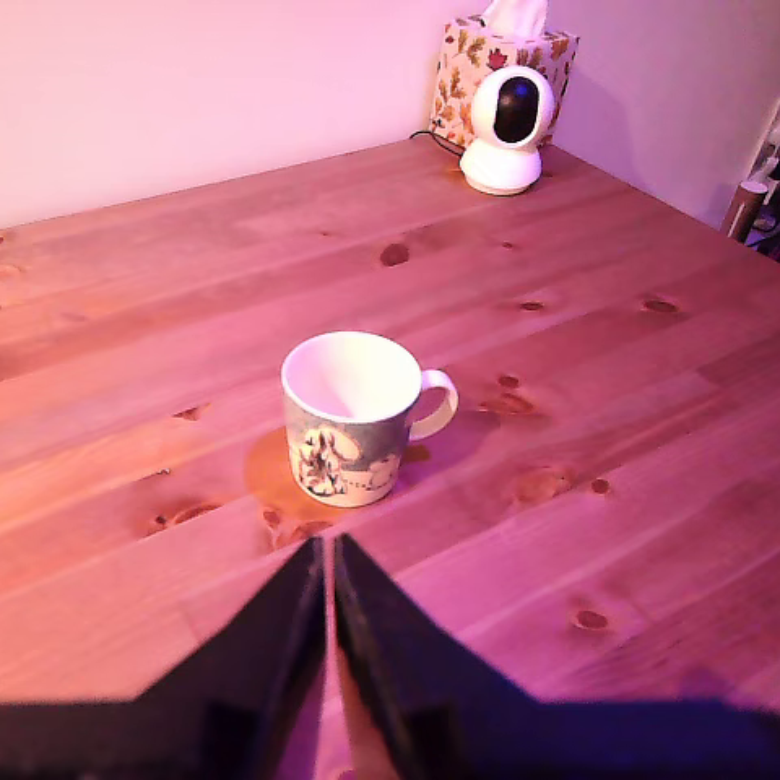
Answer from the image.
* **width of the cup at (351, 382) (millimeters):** 91
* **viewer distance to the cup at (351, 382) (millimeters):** 469
